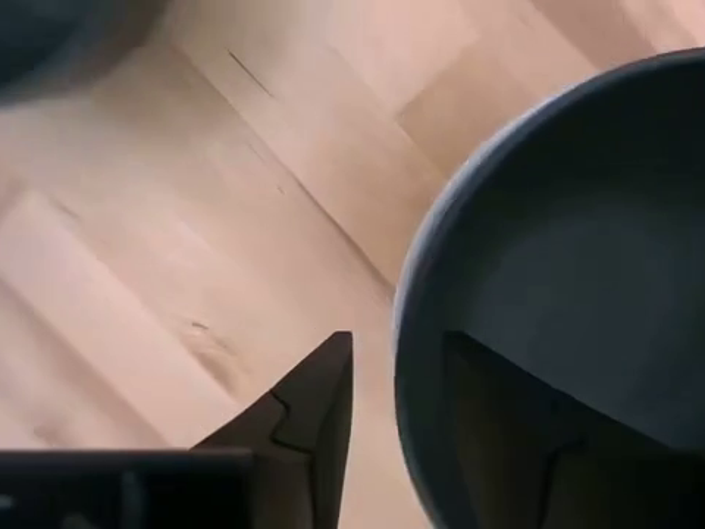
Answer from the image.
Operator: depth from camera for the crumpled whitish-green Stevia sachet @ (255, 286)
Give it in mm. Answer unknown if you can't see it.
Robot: unknown
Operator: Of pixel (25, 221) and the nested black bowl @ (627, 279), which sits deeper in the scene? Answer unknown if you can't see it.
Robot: pixel (25, 221)
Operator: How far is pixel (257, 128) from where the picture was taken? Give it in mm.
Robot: approximately 203 millimetres
